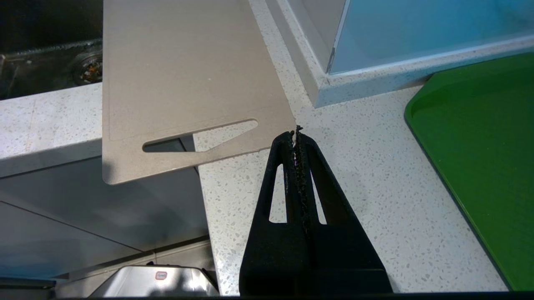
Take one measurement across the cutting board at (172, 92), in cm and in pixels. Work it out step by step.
Actual size ≈ 26.2 cm
Edge pixels: (103, 92), (283, 92)
Apparent size = 283 − 103 = 180 px
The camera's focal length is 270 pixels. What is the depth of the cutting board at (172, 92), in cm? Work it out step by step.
Distance from the camera = focal length × actual size ÷ apparent size = 270 × 26.2 ÷ 180 = 39.3 cm
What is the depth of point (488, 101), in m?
0.389
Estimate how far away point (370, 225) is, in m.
0.303
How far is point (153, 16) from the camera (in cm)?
45.8
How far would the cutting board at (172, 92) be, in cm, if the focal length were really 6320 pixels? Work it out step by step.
Distance from the camera = focal length × actual size ÷ apparent size = 6320 × 26.2 ÷ 180 = 919.9 cm
